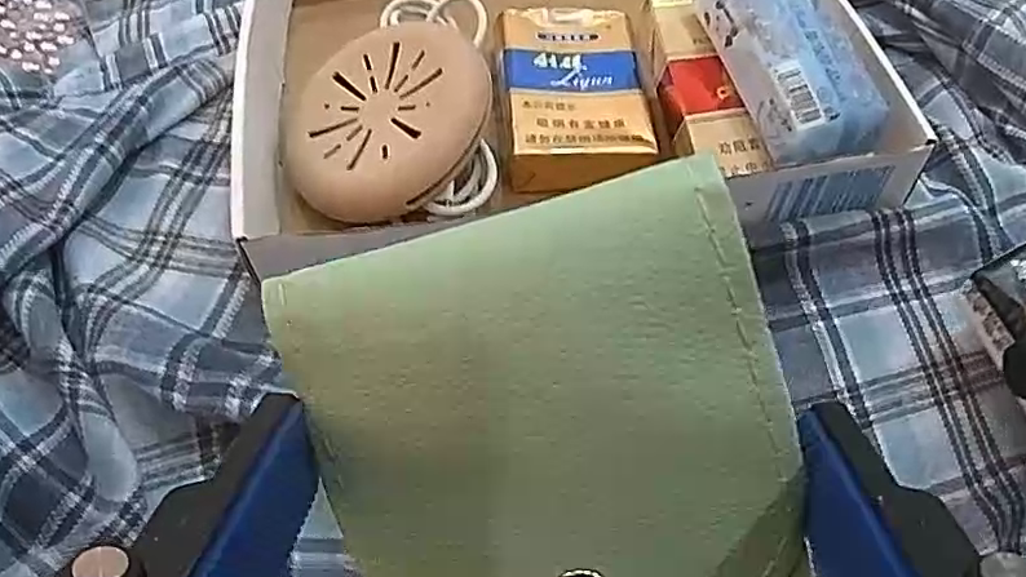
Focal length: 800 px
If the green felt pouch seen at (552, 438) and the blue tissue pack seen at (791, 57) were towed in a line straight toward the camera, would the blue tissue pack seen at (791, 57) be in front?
No.
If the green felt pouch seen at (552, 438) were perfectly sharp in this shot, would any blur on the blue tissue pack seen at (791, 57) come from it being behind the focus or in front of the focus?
Behind the focus.
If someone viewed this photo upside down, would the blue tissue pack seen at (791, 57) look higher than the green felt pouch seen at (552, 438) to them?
No.
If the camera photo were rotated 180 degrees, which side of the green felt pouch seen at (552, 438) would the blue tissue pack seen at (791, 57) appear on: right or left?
Left.
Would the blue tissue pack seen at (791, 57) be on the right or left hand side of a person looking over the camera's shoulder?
Right.
